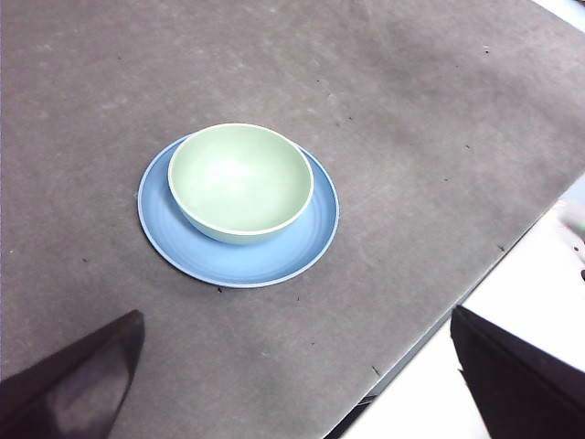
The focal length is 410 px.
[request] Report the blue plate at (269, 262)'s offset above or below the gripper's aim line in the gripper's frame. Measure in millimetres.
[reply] The up/down move of the end effector in its own frame that lines it up with the blue plate at (269, 262) is 110 mm down.
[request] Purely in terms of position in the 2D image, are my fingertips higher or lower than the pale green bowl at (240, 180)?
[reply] The fingertips are lower in the 2D image.
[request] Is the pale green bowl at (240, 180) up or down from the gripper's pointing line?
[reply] For pointing at the pale green bowl at (240, 180), the required vertical shift in the gripper frame is down.
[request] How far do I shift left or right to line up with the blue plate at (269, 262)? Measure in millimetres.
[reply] Roughly 31 mm to the left for the blue plate at (269, 262).
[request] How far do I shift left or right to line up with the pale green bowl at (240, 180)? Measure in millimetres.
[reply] Roughly 66 mm to the left for the pale green bowl at (240, 180).
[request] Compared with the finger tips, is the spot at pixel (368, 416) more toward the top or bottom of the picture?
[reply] The spot at pixel (368, 416) is nearer the bottom of the picture than the finger tips.
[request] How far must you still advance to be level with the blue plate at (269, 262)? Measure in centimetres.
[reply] I'd say 25.9 cm.
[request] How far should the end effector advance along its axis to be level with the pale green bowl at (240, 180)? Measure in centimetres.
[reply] 34.3 cm from the fingertips.
